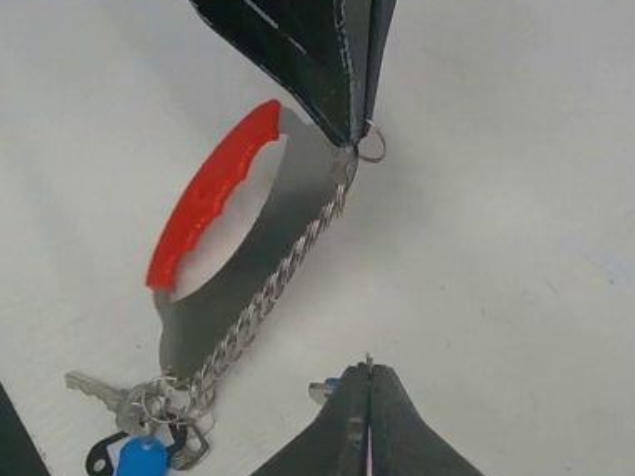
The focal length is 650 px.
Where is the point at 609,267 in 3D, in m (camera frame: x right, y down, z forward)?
(0.167, 0.016, 0.360)

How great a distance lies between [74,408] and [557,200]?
287 mm

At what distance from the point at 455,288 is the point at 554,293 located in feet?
0.184

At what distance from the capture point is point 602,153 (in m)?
0.394

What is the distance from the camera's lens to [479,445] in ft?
1.028

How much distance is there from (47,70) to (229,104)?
107 mm

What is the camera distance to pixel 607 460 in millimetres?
311

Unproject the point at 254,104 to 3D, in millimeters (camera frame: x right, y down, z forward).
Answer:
(-37, -79, 401)

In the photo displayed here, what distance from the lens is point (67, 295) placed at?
1.127 ft

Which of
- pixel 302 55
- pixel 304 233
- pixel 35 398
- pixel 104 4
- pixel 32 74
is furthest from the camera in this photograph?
pixel 104 4

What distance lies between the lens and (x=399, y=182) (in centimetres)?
38.0

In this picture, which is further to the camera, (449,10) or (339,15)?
(449,10)

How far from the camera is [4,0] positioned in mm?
428

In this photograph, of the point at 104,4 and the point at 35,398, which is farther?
the point at 104,4

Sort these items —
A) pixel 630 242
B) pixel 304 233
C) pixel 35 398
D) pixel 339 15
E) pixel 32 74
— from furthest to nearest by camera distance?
1. pixel 32 74
2. pixel 630 242
3. pixel 35 398
4. pixel 304 233
5. pixel 339 15

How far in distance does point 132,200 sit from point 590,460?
0.918 ft

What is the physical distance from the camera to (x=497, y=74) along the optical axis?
41.8cm

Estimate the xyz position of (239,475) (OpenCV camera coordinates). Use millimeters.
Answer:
(-37, 113, 305)

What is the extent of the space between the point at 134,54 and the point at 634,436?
0.360 metres

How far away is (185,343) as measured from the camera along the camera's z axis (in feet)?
1.062

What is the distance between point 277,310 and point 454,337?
9.5 centimetres

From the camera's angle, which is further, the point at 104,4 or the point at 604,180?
the point at 104,4

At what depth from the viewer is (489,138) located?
15.59 inches
